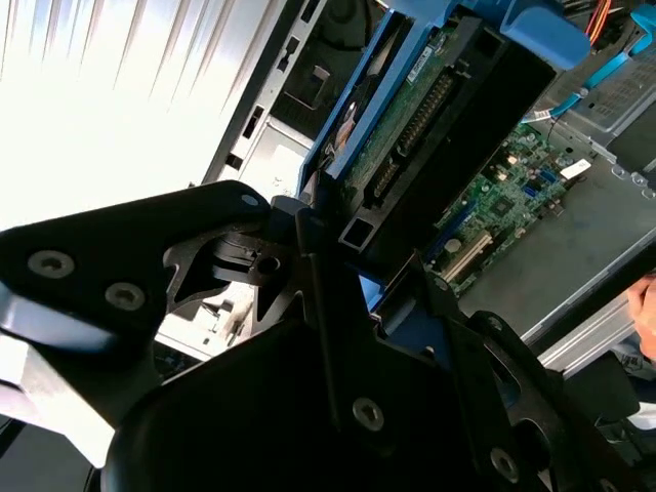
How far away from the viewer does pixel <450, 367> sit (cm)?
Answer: 8.9 cm
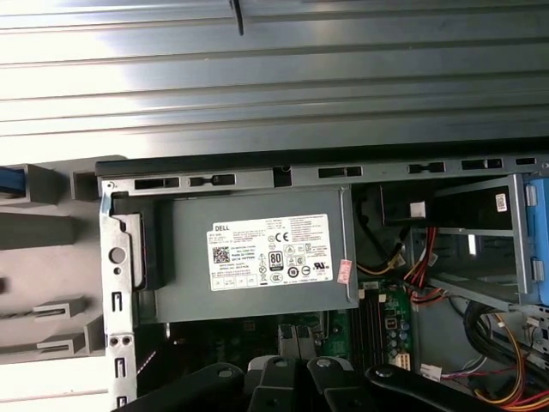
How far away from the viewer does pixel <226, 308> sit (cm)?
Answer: 21.3 cm
